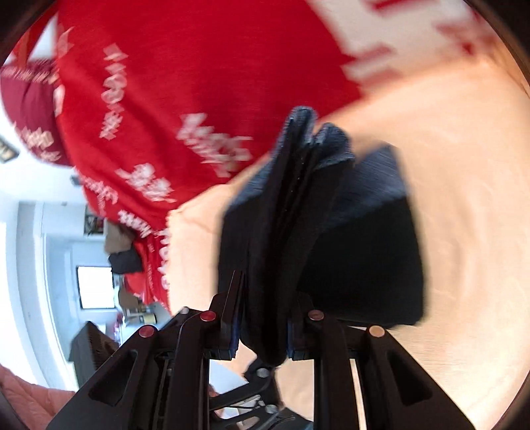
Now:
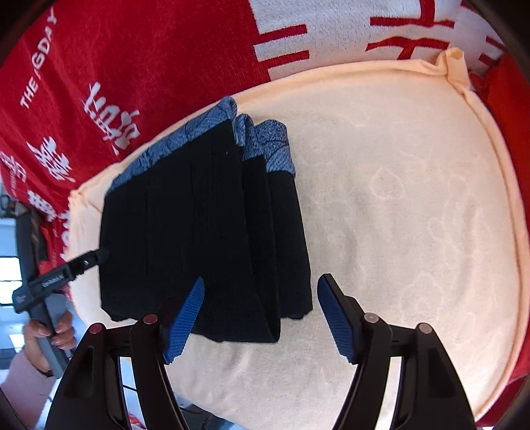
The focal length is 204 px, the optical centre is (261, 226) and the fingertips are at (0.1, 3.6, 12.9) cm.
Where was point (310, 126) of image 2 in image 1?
[412, 143]
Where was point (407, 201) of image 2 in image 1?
[499, 210]
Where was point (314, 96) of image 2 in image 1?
[408, 111]
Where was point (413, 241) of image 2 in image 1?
[505, 249]
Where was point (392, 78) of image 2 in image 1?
[469, 85]
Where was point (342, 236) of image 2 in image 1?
[449, 247]
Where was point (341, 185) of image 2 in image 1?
[445, 198]
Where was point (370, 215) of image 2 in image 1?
[471, 226]
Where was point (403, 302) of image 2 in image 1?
[496, 306]
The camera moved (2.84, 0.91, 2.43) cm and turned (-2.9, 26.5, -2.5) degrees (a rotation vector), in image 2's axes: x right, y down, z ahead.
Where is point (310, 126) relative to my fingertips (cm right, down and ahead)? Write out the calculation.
In image 1: (412, 143)
Lens distortion: too large to triangulate
Depth ≈ 18.9 cm
Right of the camera ≈ 5.1 cm
Down from the camera ≈ -10.4 cm
From the fingertips = (right, down, depth) - fingertips = (5.1, -10.4, 18.9) - (0.1, 3.6, 12.9) = (5.0, -14.0, 6.0) cm
If I closed now, would that point be between the fingertips? no
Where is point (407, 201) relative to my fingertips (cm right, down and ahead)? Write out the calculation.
In image 1: (499, 210)
Lens distortion: too large to triangulate
Depth ≈ 14.1 cm
Right of the camera ≈ 12.6 cm
Down from the camera ≈ -2.1 cm
From the fingertips = (right, down, depth) - fingertips = (12.6, -2.1, 14.1) - (0.1, 3.6, 12.9) = (12.5, -5.7, 1.2) cm
If I closed now, would that point be between the fingertips? no
